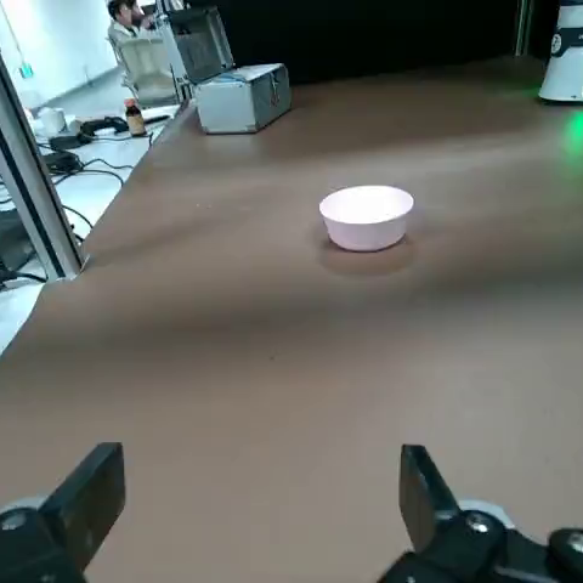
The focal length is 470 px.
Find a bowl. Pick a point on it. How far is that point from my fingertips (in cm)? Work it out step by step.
Where the fingertips would meet: at (266, 451), depth ≈ 15.6 cm
Bowl: at (366, 218), depth ≈ 61.7 cm
Ahead = object depth − fingertip depth = 61.7 − 15.6 = 46.1 cm
Right of the fingertips ≈ 10.6 cm
Down from the fingertips ≈ -15.6 cm
Total distance = √(ahead² + right² + down²) = √(46.1² + 10.6² + (-15.6)²) = 49.8 cm
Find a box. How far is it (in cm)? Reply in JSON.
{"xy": [238, 97], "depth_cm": 113.0}
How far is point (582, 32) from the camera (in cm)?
95.7
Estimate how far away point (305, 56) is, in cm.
158.9
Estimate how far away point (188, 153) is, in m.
1.093
